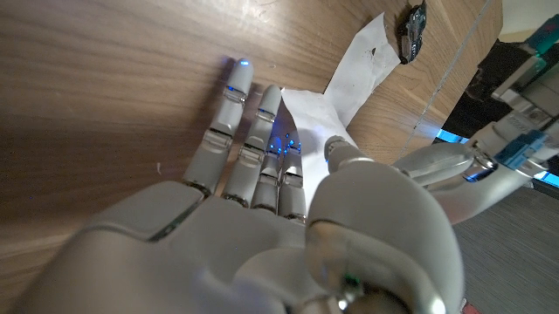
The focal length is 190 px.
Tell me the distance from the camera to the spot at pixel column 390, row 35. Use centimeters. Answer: I'd estimate 23.2 centimeters.
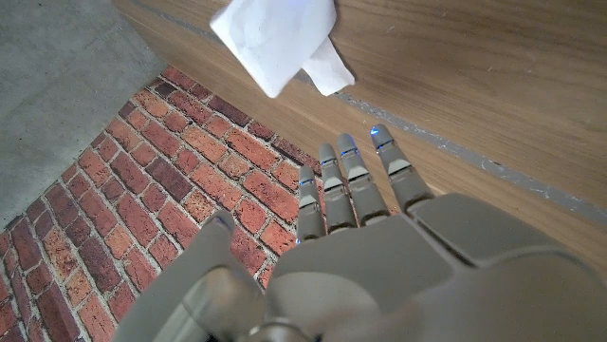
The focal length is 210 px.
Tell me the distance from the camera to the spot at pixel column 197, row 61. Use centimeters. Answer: I'd estimate 57.6 centimeters.
